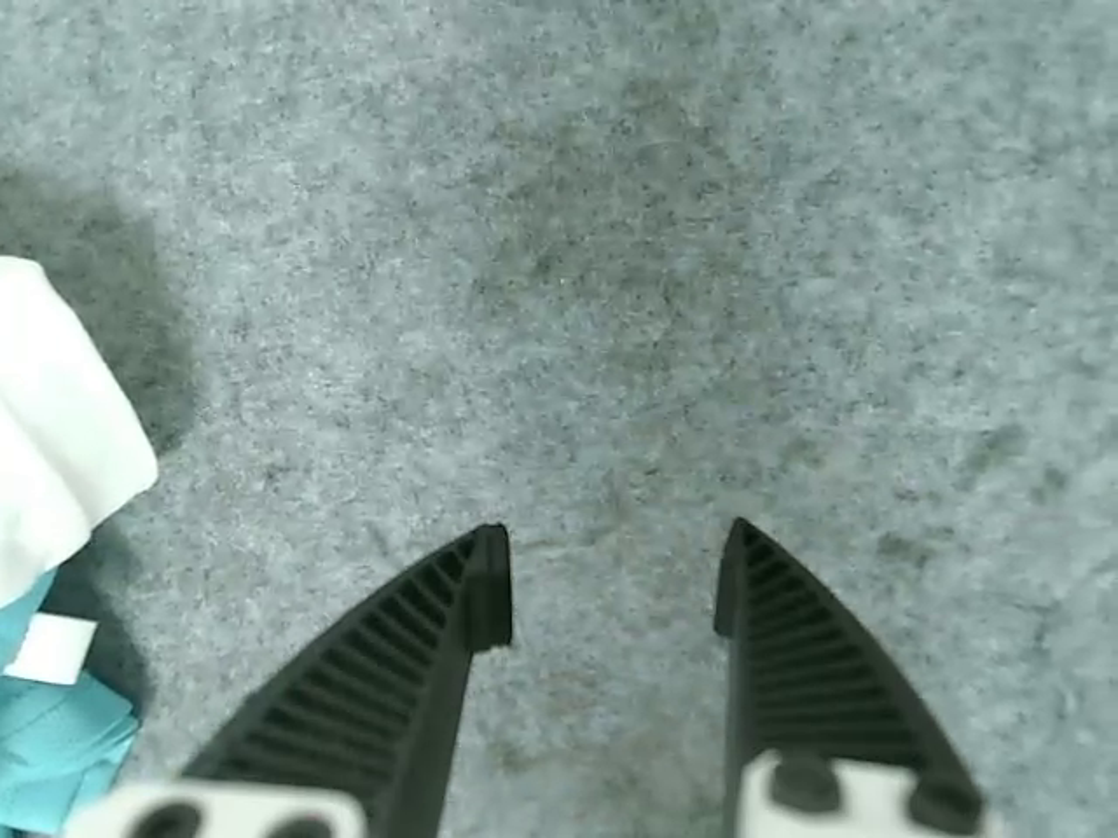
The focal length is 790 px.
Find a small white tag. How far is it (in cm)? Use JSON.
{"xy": [56, 641], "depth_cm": 16.6}
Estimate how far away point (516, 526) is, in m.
0.186
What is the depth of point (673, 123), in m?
0.173
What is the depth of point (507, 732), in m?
0.193
